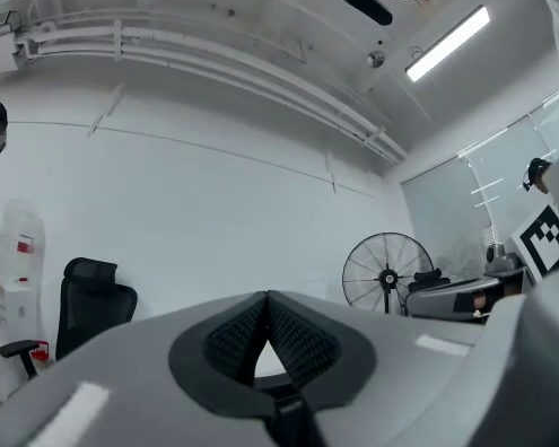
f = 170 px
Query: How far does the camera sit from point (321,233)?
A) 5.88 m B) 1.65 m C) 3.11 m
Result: B)
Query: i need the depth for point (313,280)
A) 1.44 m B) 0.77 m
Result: A)
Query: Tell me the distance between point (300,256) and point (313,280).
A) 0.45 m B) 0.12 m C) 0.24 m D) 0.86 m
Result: C)
